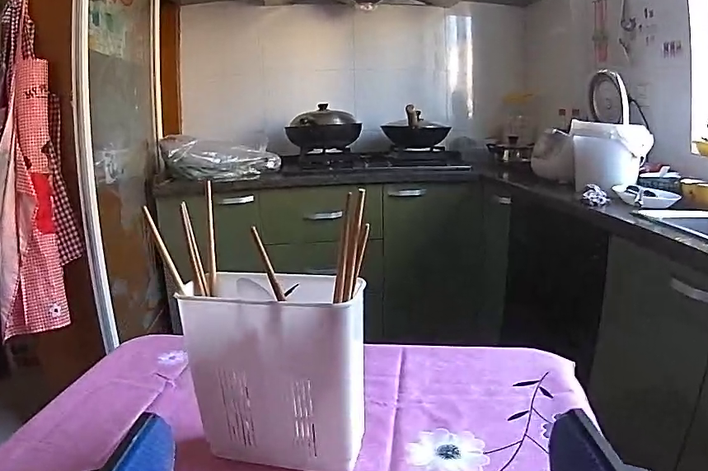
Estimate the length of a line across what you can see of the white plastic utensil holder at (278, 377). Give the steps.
Real size ≈ 15.7 cm
Edges: (269, 466), (270, 284)
Apparent size = √((270 - 269)² + (466 - 284)²) = 182 px
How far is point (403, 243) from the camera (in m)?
1.996
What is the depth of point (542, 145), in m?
1.630
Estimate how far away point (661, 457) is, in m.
0.900
